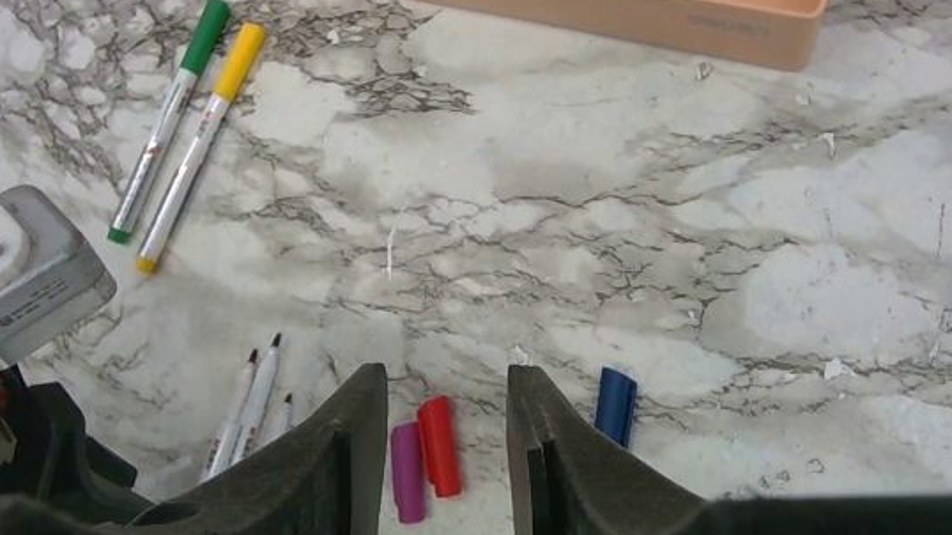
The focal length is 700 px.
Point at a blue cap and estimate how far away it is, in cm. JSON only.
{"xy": [614, 390], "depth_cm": 27.5}
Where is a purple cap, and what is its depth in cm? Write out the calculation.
Pixel: (402, 440)
Opposite edges: (403, 424), (412, 523)
Span in pixels = √((412 - 403)² + (523 - 424)²) = 99 px
True span ≈ 4.1 cm
Distance = focal length · true span / span in pixels = 700 · 4.1 / 99 = 29.0 cm
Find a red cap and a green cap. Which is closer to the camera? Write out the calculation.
Red cap: at (434, 417), depth ≈ 29.5 cm
Green cap: at (214, 15), depth ≈ 37.0 cm
Depths: 29.5 < 37.0
Answer: red cap
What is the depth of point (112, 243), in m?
0.38
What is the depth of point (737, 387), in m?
0.27
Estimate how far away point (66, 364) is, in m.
0.37
